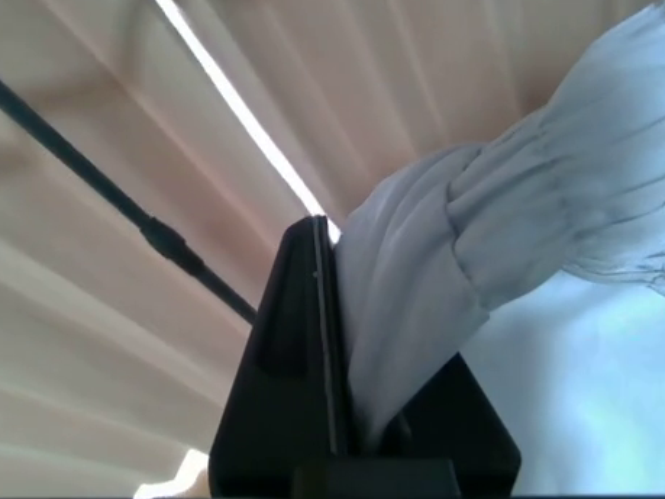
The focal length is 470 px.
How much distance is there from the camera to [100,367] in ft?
3.046

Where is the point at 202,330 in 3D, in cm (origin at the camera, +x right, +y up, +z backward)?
(-27.0, -16.4, -94.9)

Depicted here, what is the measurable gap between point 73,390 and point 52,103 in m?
0.600

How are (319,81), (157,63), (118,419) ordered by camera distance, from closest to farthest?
(157,63)
(319,81)
(118,419)

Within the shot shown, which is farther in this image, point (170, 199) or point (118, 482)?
point (118, 482)

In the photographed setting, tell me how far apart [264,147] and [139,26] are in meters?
0.239

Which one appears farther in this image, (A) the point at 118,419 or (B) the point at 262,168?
(A) the point at 118,419

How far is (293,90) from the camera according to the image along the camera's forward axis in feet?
2.253

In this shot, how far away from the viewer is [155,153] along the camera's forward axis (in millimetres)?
687

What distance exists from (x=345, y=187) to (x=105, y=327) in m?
0.497

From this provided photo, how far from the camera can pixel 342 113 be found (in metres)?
0.775

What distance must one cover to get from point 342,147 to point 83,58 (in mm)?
406

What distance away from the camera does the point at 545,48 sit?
0.825 m

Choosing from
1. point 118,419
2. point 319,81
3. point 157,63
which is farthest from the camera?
point 118,419

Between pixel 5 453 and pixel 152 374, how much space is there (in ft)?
1.174

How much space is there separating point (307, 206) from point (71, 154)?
0.444 m

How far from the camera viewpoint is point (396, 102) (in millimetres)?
804

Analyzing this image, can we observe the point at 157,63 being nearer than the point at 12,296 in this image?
Yes

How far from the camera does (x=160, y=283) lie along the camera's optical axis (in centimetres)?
82.7

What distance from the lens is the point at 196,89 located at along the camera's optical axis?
24.09 inches

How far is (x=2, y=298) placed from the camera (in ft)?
2.402

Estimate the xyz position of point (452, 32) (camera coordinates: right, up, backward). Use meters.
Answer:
(0.183, 0.335, -0.746)

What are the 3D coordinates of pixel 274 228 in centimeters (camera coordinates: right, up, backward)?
(-11.0, 3.9, -86.4)
